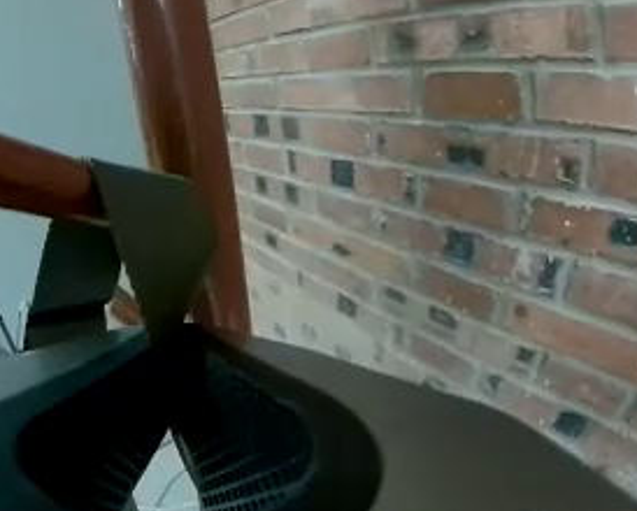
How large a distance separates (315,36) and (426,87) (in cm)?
17.4

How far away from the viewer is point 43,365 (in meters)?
0.07

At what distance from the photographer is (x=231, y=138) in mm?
672

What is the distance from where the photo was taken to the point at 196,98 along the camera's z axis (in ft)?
0.35

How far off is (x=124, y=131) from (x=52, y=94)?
0.16m

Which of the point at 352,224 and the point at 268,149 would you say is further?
the point at 268,149

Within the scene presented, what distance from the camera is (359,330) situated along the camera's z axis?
0.64 meters

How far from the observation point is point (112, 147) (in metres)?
0.58

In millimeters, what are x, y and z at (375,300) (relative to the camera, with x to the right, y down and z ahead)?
(88, 70, 581)

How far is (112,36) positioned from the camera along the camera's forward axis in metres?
0.49

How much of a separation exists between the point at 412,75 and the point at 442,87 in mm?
38

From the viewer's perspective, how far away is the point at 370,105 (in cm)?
43.2

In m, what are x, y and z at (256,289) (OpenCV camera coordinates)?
(-0.142, 0.083, 0.850)

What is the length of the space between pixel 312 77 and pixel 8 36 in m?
0.53

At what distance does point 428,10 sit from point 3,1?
0.66m

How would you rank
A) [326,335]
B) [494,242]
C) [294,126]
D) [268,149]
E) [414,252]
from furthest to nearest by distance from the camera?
[326,335]
[268,149]
[294,126]
[414,252]
[494,242]

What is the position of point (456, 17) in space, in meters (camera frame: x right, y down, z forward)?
(0.156, -0.223, 0.313)

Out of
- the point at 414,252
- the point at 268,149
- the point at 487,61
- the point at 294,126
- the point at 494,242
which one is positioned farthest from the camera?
the point at 268,149

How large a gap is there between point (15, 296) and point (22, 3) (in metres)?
0.58

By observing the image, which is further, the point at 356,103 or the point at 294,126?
the point at 294,126

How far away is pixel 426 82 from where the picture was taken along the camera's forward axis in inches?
14.62

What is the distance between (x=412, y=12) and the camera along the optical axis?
336 mm

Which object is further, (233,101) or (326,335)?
(326,335)
